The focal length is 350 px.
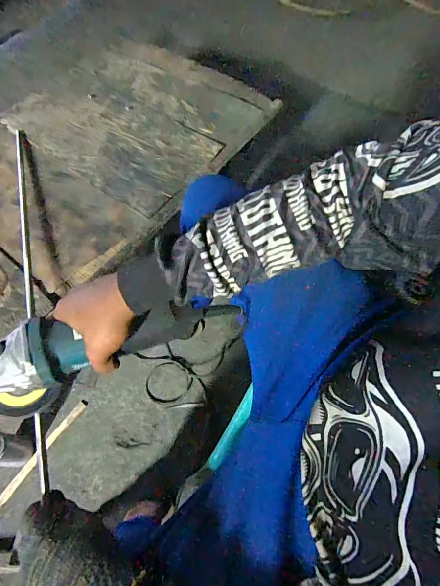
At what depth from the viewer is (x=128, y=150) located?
681mm

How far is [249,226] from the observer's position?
1.046ft

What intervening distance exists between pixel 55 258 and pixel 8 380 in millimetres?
263

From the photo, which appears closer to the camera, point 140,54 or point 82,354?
point 82,354

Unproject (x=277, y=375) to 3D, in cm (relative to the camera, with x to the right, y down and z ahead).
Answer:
(6.6, 10.2, 44.1)

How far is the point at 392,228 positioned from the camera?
11.19 inches

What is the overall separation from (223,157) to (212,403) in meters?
0.56

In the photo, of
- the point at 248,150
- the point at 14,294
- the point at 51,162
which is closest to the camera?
the point at 14,294

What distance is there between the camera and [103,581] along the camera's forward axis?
29.7 cm

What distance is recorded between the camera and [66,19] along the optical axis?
2.471 feet

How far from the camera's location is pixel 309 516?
33.7 cm

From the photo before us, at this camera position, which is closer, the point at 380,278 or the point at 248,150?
the point at 380,278

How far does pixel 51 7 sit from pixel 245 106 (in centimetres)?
47.1

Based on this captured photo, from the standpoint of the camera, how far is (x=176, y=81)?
78.1cm

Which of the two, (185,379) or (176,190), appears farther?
(185,379)

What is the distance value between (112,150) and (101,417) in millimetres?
599

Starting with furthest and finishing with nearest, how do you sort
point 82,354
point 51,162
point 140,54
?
point 140,54 → point 51,162 → point 82,354

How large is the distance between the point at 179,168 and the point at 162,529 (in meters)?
0.59

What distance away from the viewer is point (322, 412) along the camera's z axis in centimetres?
33.7

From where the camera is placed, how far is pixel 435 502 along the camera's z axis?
0.23 m

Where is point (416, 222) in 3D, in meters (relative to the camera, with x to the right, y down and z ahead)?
(0.137, -0.050, 0.271)

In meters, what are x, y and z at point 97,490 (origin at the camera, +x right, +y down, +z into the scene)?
(-0.276, 0.439, 0.744)

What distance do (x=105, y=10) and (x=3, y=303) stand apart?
0.72 meters
